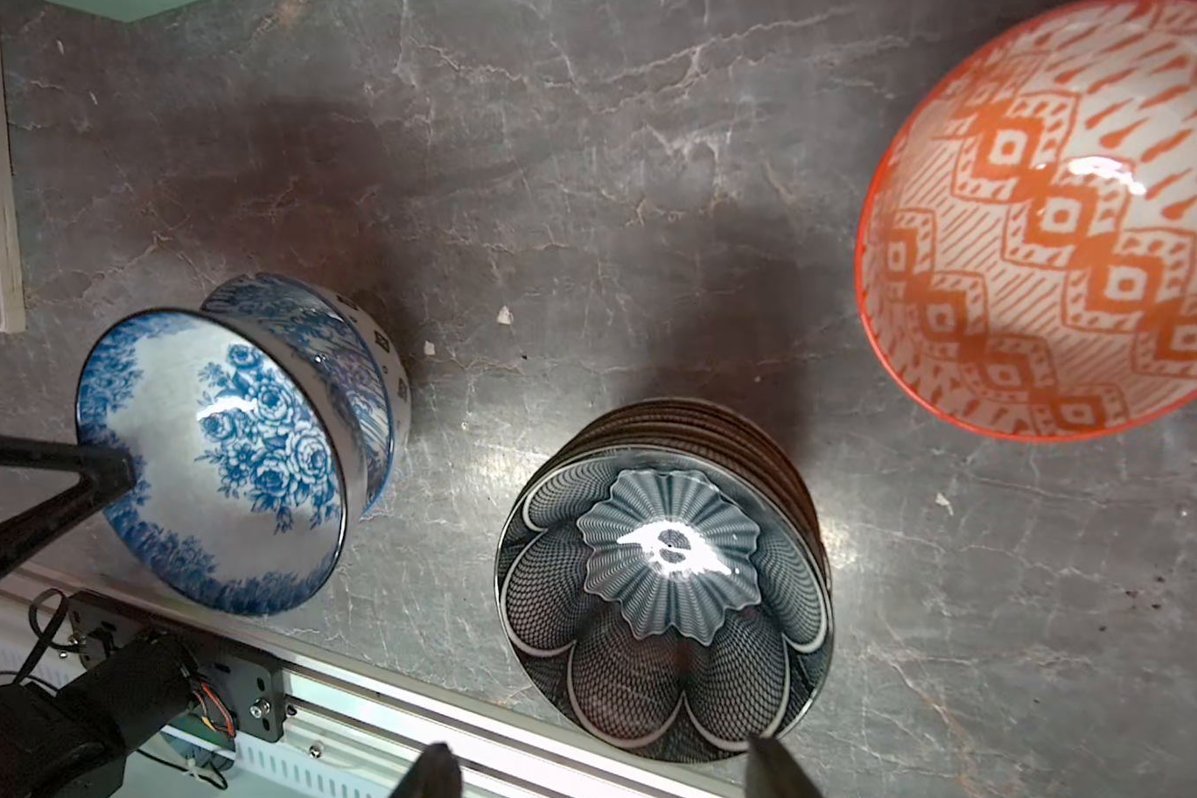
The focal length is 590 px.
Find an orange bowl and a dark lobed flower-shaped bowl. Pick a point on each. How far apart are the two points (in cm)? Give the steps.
Orange bowl: at (1097, 213), depth ≈ 20.7 cm
Dark lobed flower-shaped bowl: at (660, 567), depth ≈ 24.4 cm
Gap in the image plane ≈ 19.4 cm
Depth gap = 24.4 - 20.7 = 3.7 cm
Straight-line distance = sqrt(gap in the image plane^2 + depth gap^2) = sqrt(19.4^2 + 3.7^2) = 19.7 cm
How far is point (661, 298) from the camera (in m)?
0.272
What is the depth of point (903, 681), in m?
0.293
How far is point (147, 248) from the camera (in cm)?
34.8
